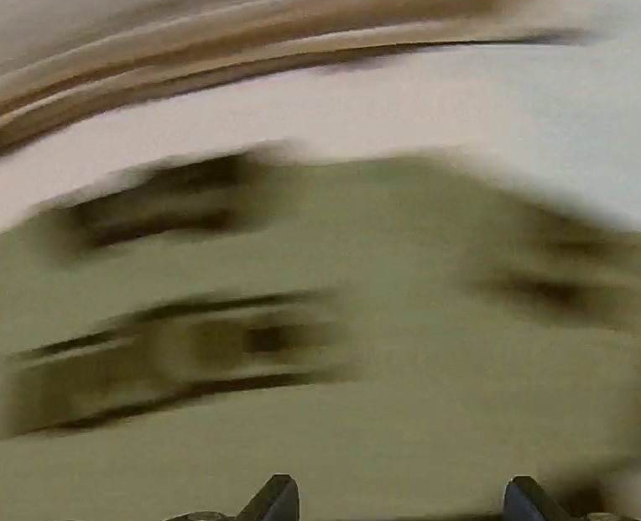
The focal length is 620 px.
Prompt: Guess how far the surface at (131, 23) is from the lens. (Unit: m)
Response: Approximately 0.40 meters.

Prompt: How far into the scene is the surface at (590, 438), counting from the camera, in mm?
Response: The camera is 196 millimeters from the surface at (590, 438).

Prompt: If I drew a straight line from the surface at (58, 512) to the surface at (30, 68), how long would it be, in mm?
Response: 323 millimeters

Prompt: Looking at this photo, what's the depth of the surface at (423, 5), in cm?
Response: About 40 centimeters.

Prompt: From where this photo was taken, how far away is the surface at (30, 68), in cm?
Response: That's 40 centimeters.

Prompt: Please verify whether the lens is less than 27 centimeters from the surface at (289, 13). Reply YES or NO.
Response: NO.

